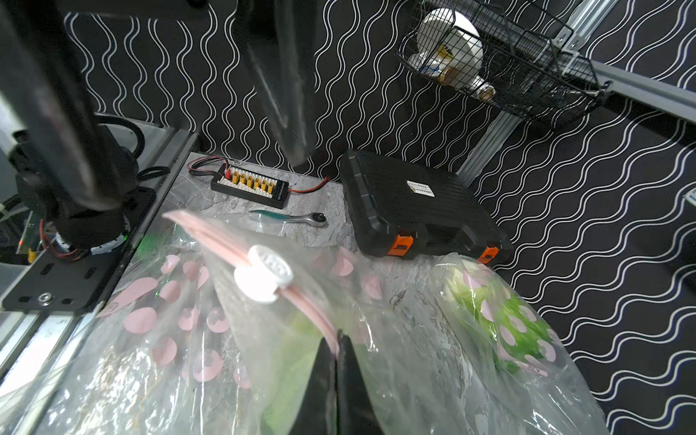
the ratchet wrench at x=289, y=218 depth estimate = 467 mm
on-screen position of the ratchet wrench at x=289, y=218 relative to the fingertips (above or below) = above
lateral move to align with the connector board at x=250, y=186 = left: 174 mm
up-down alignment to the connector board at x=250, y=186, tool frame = down: 81 mm
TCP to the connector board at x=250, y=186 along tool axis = 382 mm
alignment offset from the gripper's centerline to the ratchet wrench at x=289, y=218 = left: 95 mm / down: 129 mm
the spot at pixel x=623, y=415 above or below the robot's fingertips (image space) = below
